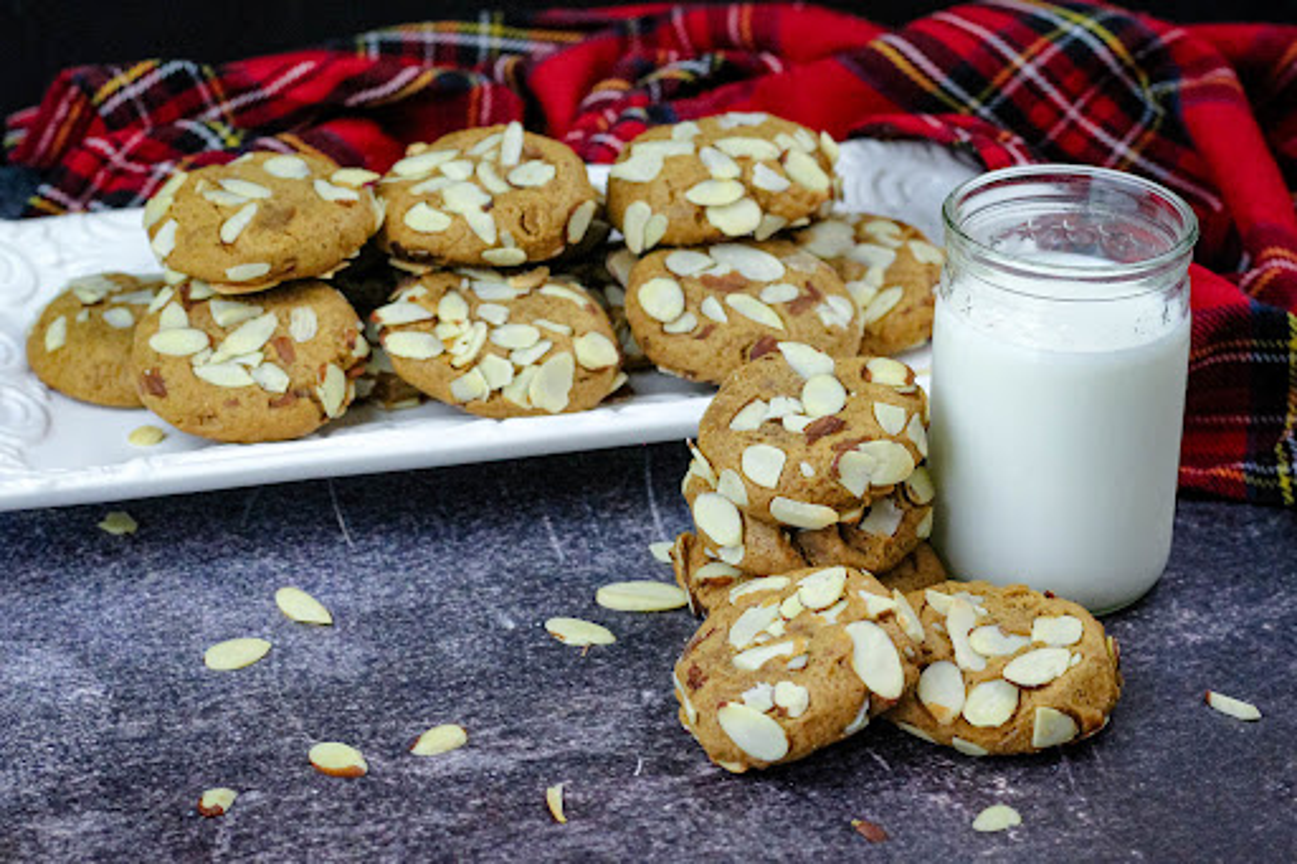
(1) What width must the gripper clear to close on the glass jar of milk near (1062, 378)? Answer in a sentence.
Solution: The width across the glass jar of milk near (1062, 378) works out to 0.065 meters.
(2) If you measured the longest edge of the cookie near (502, 343) and of the glass jar of milk near (1062, 378), which would be greater? Answer in a sentence.
Solution: Out of the cookie near (502, 343) and the glass jar of milk near (1062, 378), the one that is bigger in person is the glass jar of milk.
(3) Which spans more at its longest, the scattered almond slice near (642, 596) or the almond cookie near (730, 578)? Answer in a sentence.
Solution: Between the scattered almond slice near (642, 596) and the almond cookie near (730, 578), the physically larger object is the almond cookie.
(4) What's the camera depth reading for the cookie near (502, 343)? Answer in a sentence.
Solution: From the viewpoint of this photo, the cookie near (502, 343) is 0.764 meters away.
(5) Please compute the straight-line distance between the glass jar of milk near (1062, 378) and the almond cookie near (730, 578). Answer in a sentence.
Solution: The segment joining the glass jar of milk near (1062, 378) and the almond cookie near (730, 578) has a length of 0.101 meters.
